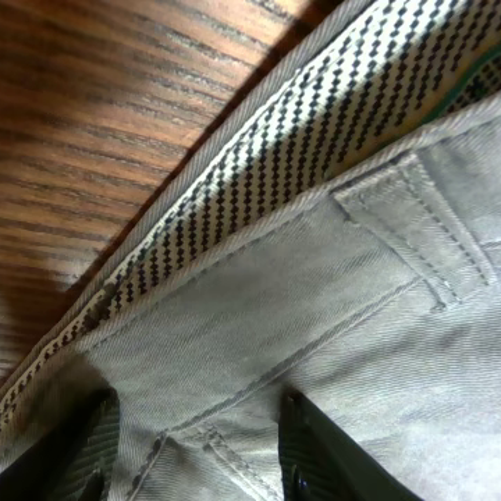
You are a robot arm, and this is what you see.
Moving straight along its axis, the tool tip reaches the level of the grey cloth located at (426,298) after 0.5 in.
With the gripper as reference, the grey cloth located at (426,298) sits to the right.
